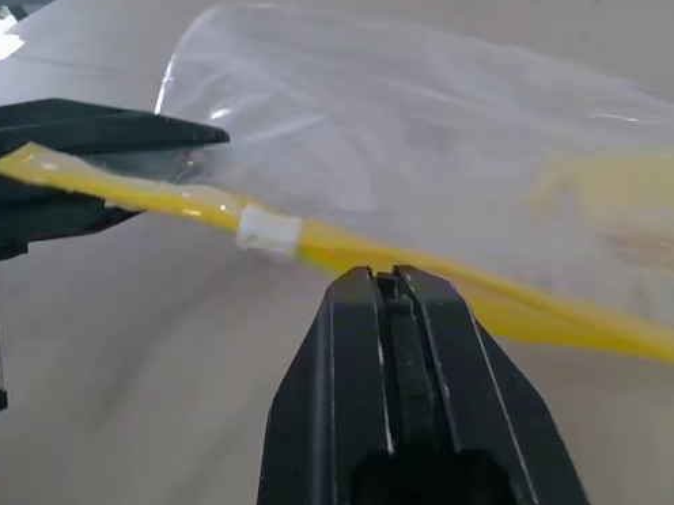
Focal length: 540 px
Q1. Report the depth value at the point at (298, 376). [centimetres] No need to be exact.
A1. Roughly 7 centimetres.

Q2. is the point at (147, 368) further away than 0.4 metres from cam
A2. No.

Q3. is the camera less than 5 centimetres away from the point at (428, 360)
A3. No.

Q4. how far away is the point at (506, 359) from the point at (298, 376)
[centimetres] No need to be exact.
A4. Roughly 3 centimetres.

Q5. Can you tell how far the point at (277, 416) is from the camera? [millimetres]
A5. Roughly 64 millimetres.

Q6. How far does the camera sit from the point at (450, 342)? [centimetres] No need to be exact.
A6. Roughly 7 centimetres.

